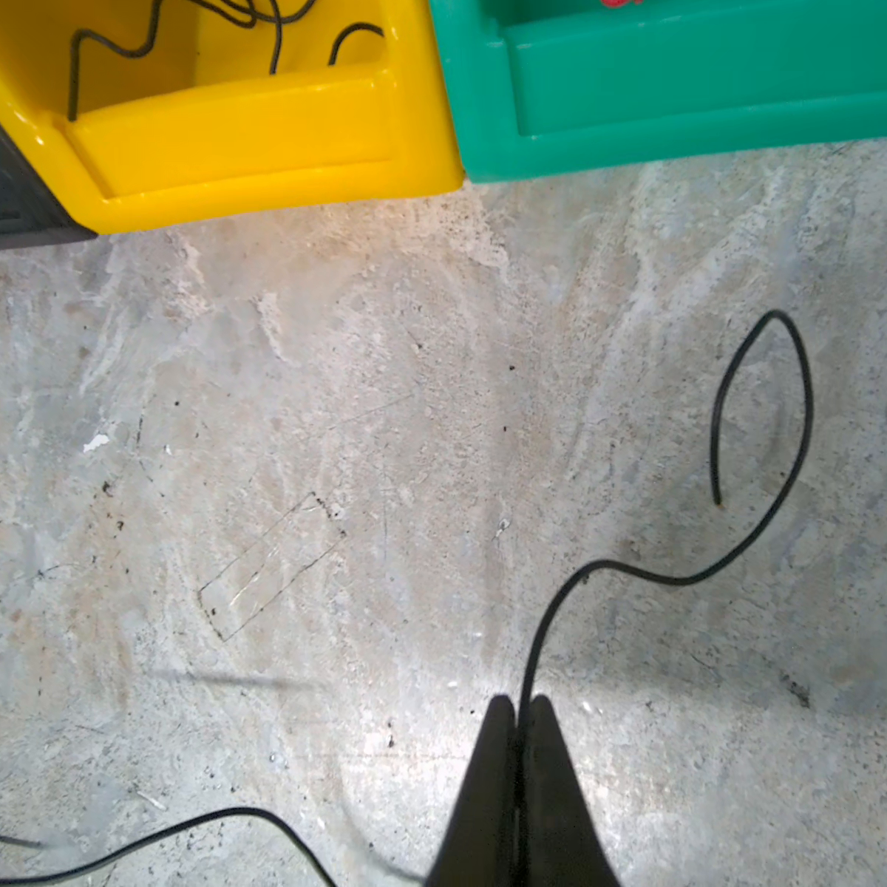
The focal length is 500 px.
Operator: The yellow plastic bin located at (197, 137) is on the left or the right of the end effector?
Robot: Left
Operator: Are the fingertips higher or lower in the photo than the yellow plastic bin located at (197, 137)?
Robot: Lower
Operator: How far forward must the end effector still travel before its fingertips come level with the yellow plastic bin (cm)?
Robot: 8.9 cm
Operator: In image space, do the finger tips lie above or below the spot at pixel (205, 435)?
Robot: Below
